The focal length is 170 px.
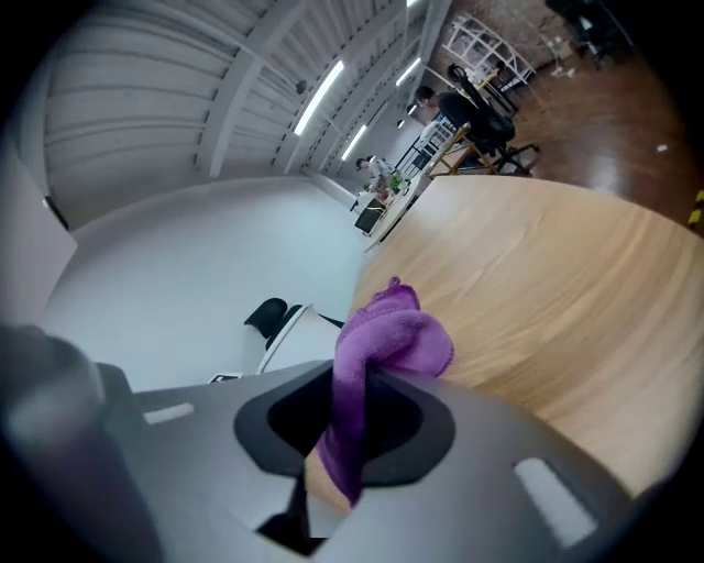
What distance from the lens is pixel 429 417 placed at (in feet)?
0.178

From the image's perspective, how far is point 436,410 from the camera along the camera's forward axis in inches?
2.22

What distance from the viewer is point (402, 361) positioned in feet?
0.316

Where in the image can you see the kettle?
(287, 343)

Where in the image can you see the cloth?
(387,338)

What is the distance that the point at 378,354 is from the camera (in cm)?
8.9
